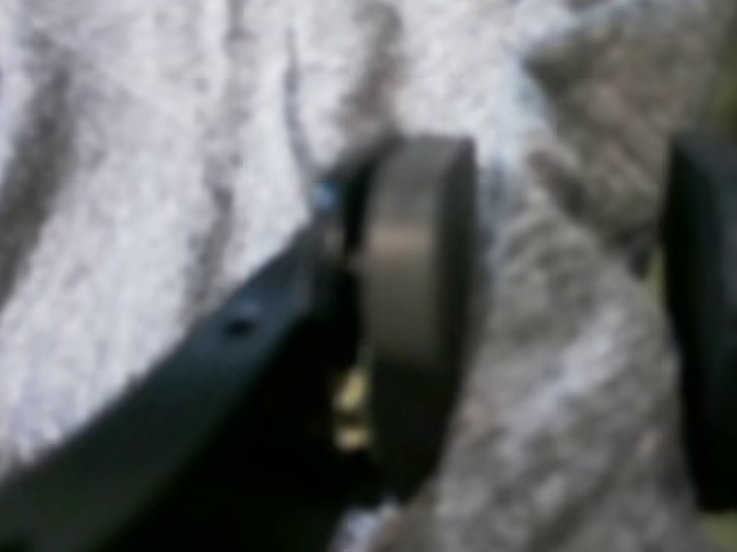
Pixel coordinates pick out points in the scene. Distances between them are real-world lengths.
Checking: how far is the point at [678, 428] from the point at [510, 322]? Tell me briefly. -> approx 23 mm
How far away from the viewer does the point at [585, 296] sit? Tell me briefly. -> Depth: 104 mm.
Estimate the camera's range to the point at [450, 123]. Tell me briefly. -> Around 181 mm.
ok so the point at [510, 322] and the point at [128, 201], which one is further away from the camera in this shot
Answer in a sentence. -> The point at [128, 201] is further away.
From the camera, how far is the point at [597, 317]? Tell me briefly. -> 103 mm.
which of the point at [678, 428] and the point at [38, 200] does the camera see from farther away
Answer in a sentence. -> The point at [38, 200] sits farther back.
Estimate the true distance between the point at [128, 201] and the point at [597, 317]. Tell me briefly. -> Around 136 mm, point to point.
